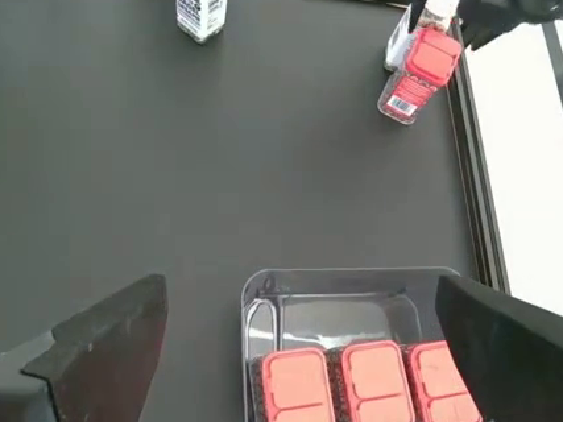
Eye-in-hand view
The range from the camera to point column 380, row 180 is 0.48 metres.
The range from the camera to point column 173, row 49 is 0.49 metres.
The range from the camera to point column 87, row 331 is 0.07 metres.
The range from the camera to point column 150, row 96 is 0.46 metres.
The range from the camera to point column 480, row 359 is 0.09 metres.
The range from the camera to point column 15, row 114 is 0.42 metres.
